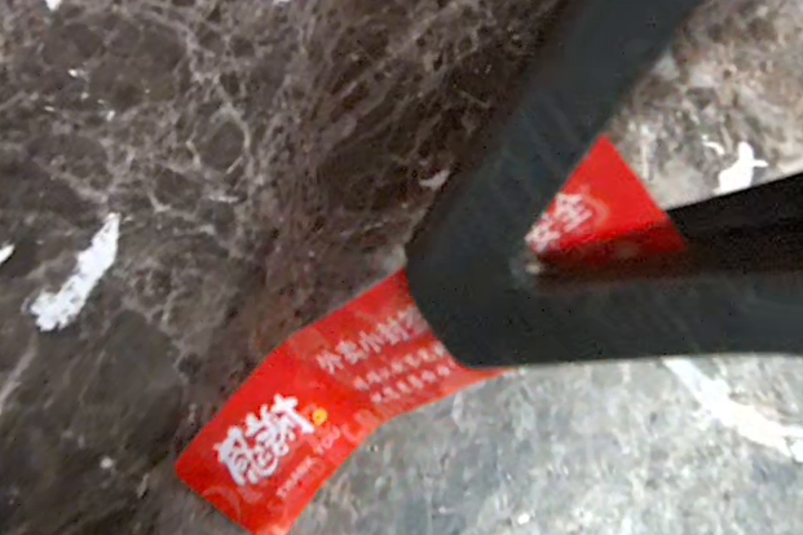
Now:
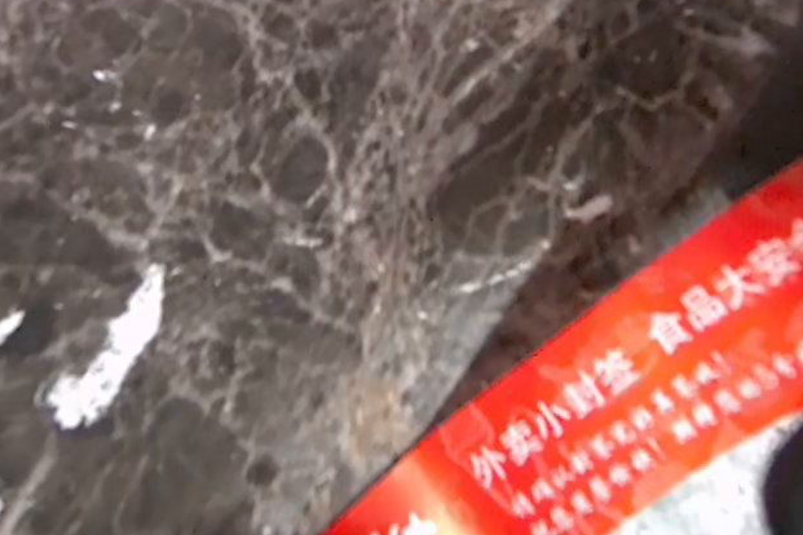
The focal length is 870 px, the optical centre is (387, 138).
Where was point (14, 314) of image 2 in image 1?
[6, 247]
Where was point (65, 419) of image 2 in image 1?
[44, 323]
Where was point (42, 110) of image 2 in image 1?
[28, 97]
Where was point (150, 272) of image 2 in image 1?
[109, 218]
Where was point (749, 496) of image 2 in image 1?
[546, 388]
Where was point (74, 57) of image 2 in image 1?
[53, 59]
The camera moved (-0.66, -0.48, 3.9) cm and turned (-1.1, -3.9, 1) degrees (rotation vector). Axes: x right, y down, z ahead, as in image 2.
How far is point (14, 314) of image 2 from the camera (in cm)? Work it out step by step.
In image 1: (6, 247)
Lens distortion: small, but non-square pixels can throw off triangulation
Depth: about 9.9 cm
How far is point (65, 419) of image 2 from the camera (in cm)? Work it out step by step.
In image 1: (44, 323)
Lens distortion: small, but non-square pixels can throw off triangulation
Depth: about 9.8 cm
